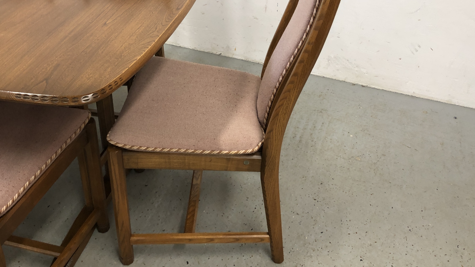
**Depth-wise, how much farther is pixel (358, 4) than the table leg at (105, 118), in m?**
0.6

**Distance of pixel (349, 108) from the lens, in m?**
2.4

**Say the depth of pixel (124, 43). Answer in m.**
1.3

